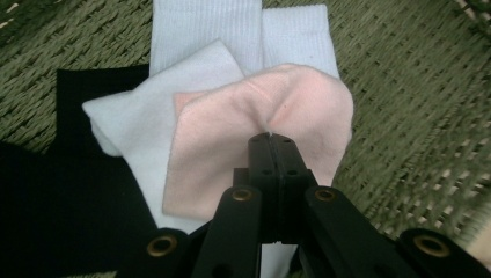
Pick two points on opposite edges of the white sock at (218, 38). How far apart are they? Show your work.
True size: about 6.8 cm
Edges: (152, 38), (261, 38)
Size in the image = 261 - 152 = 109 px
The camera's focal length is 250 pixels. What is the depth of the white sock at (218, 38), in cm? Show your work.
Depth = focal length * true size / size in the image = 250 * 6.8 / 109 = 15.6 cm
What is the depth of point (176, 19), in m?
0.159
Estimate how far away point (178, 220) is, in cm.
11.2
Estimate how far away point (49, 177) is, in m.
0.128
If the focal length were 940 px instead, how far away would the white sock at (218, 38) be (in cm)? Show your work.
Depth = focal length * true size / size in the image = 940 * 6.8 / 109 = 58.6 cm
